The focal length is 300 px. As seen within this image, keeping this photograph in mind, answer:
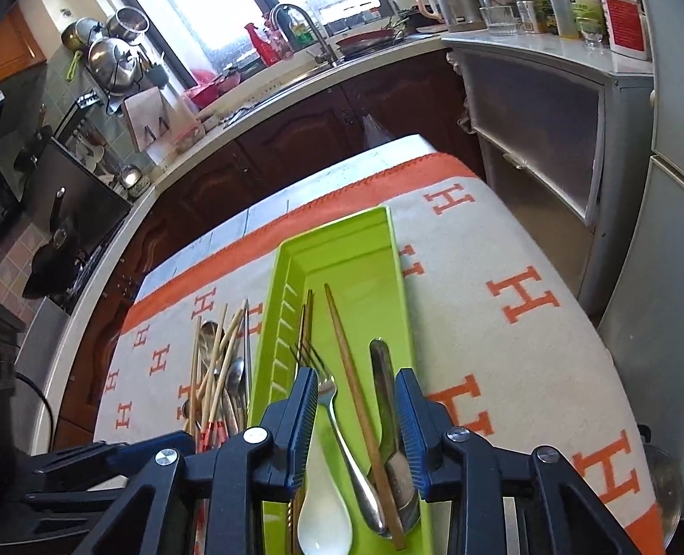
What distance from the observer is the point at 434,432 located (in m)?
0.077

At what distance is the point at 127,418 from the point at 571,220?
3.021 ft

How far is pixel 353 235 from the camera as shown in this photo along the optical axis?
0.980 feet

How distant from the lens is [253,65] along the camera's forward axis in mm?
1173

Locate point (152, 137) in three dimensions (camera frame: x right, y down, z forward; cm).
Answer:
(-78.5, -60.0, 97.5)

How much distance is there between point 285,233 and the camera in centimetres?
41.5

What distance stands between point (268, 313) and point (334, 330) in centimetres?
6.0

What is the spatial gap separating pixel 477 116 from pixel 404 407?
37.79 inches

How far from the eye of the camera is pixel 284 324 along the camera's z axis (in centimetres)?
26.3

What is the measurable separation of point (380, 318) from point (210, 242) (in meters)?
0.415

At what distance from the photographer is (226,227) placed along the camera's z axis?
550 mm

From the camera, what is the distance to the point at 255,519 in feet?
0.161

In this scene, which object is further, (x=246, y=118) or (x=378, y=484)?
(x=246, y=118)

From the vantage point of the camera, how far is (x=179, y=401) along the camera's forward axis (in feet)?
0.981

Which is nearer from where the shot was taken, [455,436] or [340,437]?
[455,436]

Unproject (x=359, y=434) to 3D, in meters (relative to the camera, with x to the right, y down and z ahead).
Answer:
(0.012, 0.111, 0.193)

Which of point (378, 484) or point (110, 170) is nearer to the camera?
point (378, 484)

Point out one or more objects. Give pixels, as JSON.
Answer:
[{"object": "stove", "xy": [93, 263]}, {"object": "bright window", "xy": [262, 1]}, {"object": "red label", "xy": [625, 16]}, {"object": "curved faucet", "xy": [323, 42]}]
